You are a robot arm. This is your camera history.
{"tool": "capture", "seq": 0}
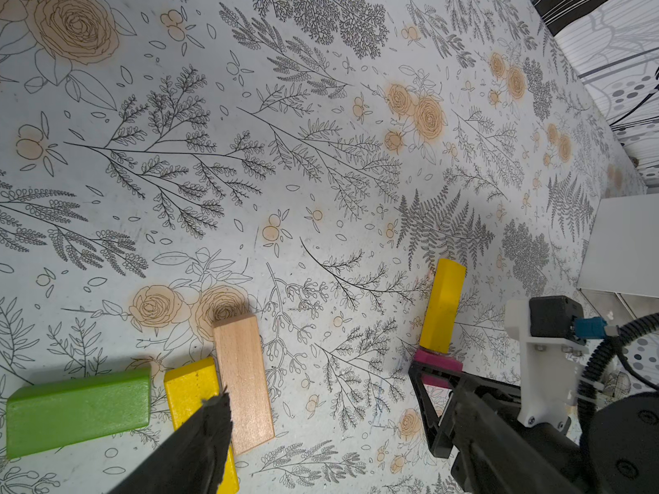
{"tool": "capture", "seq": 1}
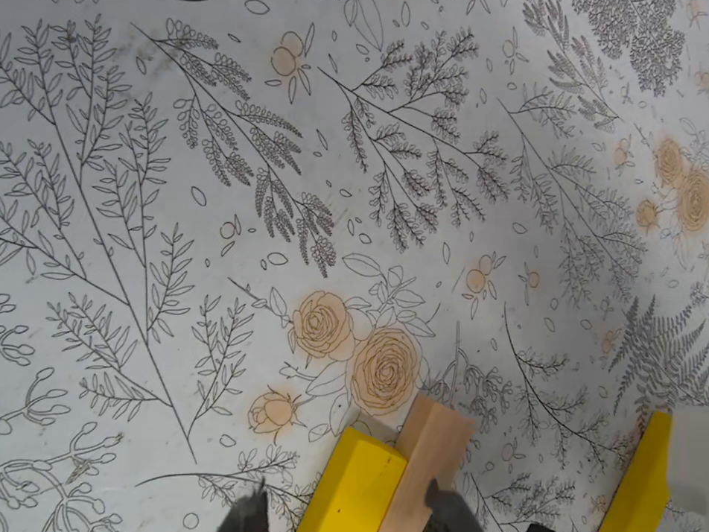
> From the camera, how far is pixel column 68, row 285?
approx. 17.0 cm
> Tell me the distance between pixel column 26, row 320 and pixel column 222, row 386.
approx. 7.3 cm
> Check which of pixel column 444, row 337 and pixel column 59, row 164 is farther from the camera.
pixel column 444, row 337
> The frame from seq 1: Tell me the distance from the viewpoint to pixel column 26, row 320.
approx. 16.5 cm
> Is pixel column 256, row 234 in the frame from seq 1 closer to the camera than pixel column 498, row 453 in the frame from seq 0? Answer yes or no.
no
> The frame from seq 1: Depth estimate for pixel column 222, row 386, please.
approx. 20.2 cm
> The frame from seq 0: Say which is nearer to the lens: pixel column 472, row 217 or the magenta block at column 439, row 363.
the magenta block at column 439, row 363
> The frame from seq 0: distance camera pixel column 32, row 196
approx. 15.7 cm
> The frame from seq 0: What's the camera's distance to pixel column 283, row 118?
approx. 22.0 cm
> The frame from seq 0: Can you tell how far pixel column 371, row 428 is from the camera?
approx. 27.0 cm
